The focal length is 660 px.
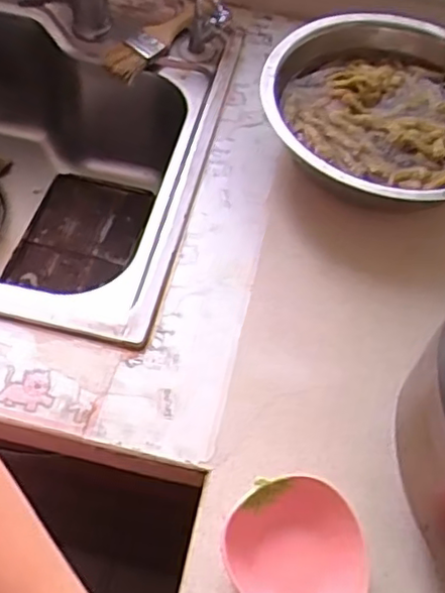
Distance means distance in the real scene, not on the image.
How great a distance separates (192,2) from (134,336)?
476 millimetres

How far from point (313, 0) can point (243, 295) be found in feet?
1.477

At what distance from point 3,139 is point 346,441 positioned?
25.17 inches

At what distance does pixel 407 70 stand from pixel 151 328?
1.387ft

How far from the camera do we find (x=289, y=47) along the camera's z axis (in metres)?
0.686

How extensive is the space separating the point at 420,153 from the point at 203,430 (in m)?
0.344

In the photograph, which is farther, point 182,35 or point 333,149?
point 182,35

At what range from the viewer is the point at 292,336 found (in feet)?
1.899

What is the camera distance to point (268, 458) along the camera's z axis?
0.520 m

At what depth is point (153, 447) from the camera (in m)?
0.514

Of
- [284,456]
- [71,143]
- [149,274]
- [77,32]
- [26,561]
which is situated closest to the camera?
[26,561]

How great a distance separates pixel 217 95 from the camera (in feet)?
2.340

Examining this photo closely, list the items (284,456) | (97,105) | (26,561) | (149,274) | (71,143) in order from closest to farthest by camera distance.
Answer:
(26,561) < (284,456) < (149,274) < (97,105) < (71,143)

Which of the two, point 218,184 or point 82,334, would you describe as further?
point 218,184

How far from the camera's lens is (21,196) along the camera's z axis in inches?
34.95

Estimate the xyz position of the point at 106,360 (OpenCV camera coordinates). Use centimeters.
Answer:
(-9.5, 5.2, 54.7)

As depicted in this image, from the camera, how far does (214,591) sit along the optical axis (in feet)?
1.517

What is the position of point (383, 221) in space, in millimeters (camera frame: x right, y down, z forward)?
(160, -75, 658)

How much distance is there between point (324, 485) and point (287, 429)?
0.226 ft

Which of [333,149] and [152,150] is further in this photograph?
[152,150]

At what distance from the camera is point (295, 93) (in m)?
0.673

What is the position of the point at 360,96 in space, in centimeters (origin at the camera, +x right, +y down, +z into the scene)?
(14.5, -21.0, 68.3)

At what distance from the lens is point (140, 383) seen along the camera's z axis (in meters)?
0.539
